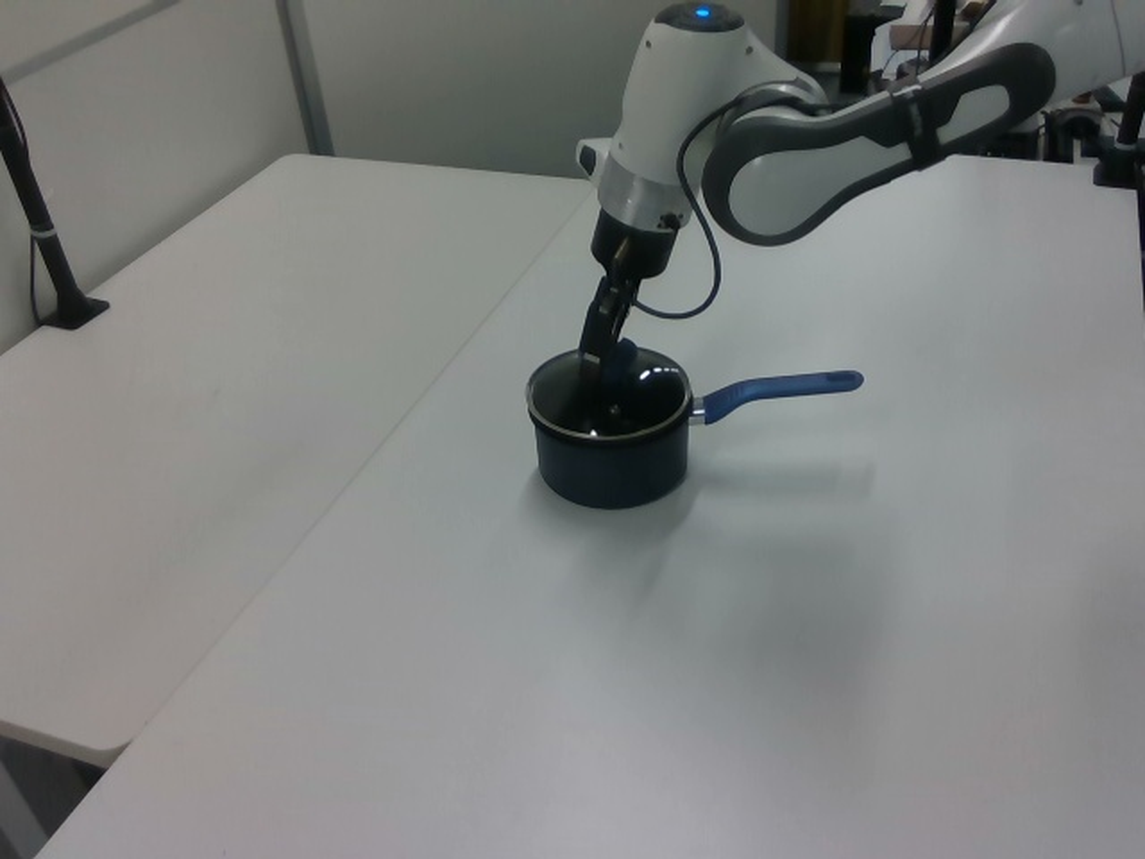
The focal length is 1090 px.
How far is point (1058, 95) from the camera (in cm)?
79.6
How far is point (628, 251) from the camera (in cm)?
96.9
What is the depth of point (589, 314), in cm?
98.2
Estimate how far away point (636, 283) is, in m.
1.037
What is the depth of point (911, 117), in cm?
78.6
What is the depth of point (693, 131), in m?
0.888
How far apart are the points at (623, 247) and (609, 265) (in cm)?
2.4
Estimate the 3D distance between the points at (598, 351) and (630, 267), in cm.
8.7
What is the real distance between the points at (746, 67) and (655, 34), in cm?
7.7
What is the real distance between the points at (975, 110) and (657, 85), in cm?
24.2
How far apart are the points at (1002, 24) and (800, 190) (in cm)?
18.0
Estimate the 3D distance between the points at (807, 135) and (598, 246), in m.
0.243
